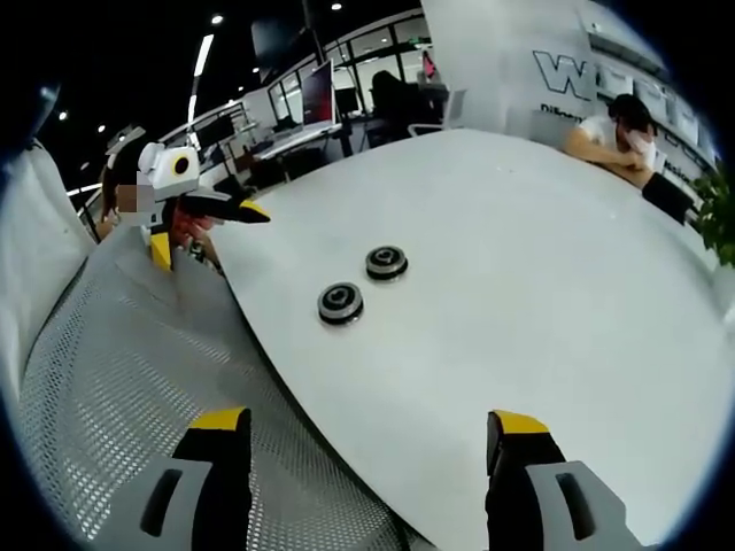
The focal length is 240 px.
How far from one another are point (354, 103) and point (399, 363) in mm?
3050

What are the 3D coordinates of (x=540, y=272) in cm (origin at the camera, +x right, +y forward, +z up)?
(19.0, 22.4, 2.2)

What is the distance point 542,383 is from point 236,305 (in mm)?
349

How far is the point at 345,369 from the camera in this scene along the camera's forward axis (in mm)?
189

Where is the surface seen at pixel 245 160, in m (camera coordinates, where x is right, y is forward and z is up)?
(-2.036, 3.146, 2.150)

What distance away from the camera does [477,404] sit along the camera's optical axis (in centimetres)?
14.9

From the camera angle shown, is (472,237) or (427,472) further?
(472,237)

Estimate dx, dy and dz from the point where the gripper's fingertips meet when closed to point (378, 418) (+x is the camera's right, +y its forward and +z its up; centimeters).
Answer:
(0.2, 3.1, -2.8)

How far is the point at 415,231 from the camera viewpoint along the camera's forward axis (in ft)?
1.024

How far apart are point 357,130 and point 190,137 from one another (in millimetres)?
3681

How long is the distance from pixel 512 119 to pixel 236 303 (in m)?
2.633

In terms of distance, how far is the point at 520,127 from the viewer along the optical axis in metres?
1.603

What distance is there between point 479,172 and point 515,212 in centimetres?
19.7

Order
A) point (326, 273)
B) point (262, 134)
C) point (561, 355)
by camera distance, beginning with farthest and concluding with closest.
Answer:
point (262, 134) > point (326, 273) > point (561, 355)

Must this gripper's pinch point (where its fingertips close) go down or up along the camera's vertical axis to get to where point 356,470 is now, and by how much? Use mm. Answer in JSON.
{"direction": "down", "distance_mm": 57}

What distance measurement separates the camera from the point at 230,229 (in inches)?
18.24

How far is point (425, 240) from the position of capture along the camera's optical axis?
11.58 inches

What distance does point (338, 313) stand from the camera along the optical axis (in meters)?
0.211

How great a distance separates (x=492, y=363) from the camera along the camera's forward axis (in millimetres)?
169

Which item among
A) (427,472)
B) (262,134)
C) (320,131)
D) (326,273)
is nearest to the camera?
(427,472)

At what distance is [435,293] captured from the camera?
0.230 meters

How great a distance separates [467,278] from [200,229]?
0.359 metres

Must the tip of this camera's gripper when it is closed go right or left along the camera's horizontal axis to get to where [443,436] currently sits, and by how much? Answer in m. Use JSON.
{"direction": "right", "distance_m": 0.045}

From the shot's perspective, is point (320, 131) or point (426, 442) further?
point (320, 131)

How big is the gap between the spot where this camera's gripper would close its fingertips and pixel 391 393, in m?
0.047

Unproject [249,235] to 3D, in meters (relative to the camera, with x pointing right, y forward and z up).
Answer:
(-0.225, 0.405, 0.105)

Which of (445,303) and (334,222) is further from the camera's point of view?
(334,222)
